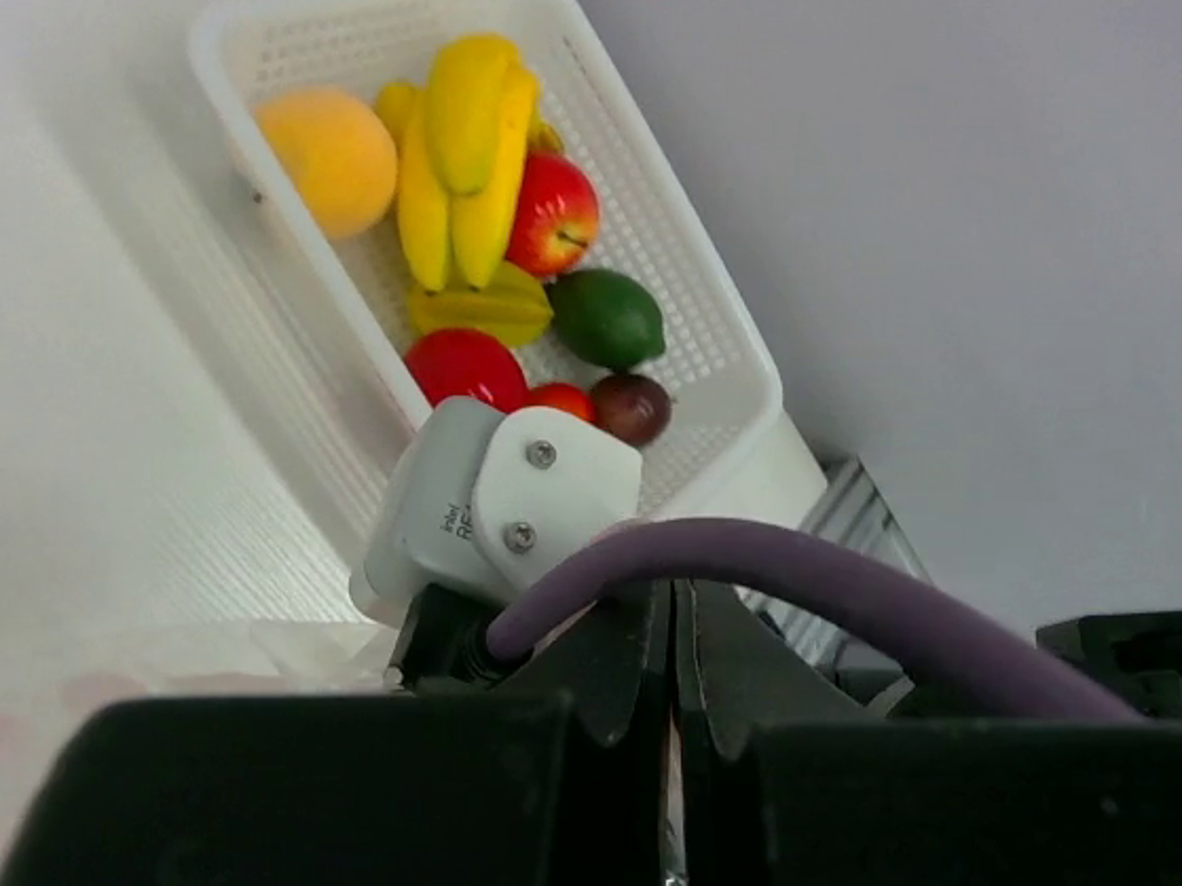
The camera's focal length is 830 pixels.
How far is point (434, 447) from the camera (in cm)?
14.9
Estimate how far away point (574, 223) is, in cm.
53.8
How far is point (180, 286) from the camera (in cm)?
44.2
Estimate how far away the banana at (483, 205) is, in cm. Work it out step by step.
Real size ≈ 13.2 cm
Edges: (467, 282), (512, 67)
Size in the image = √((512 - 467)² + (282 - 67)²) = 220 px
Depth = focal length × real size / size in the image = 830 × 13.2 / 220 = 49.8 cm
